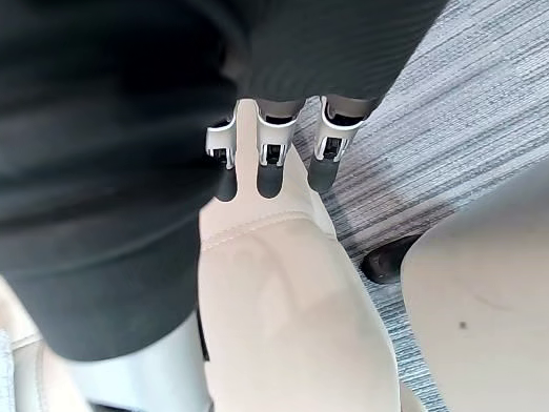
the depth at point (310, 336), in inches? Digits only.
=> 9.0
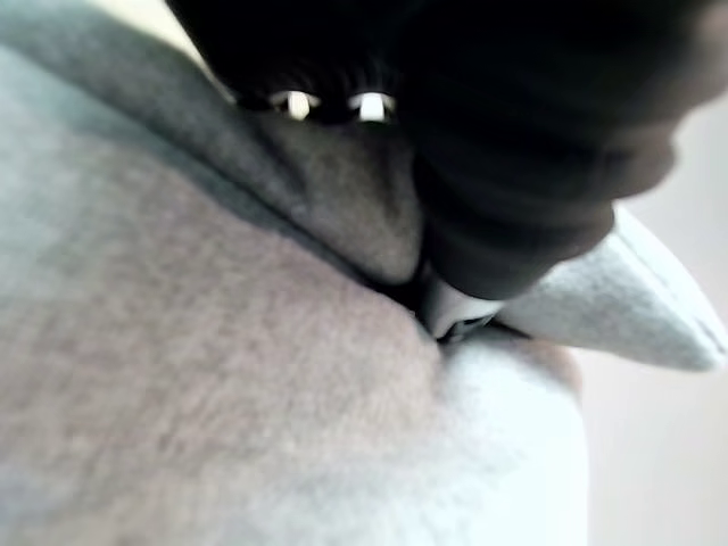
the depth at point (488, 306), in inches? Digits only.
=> 3.1
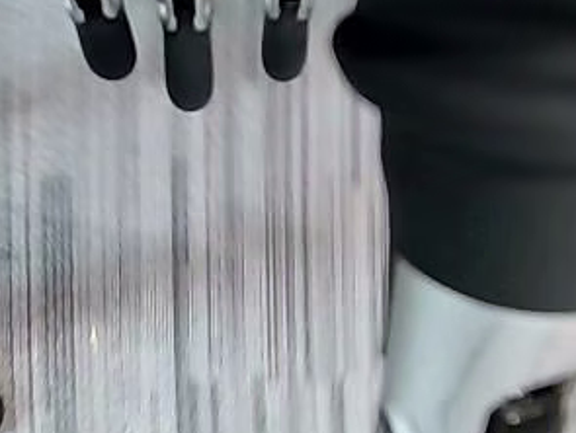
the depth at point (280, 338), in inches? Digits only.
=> 25.3
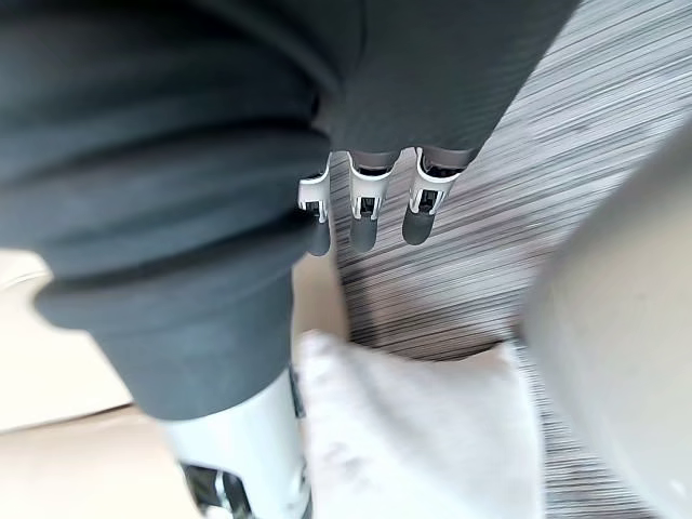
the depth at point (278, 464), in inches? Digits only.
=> 2.7
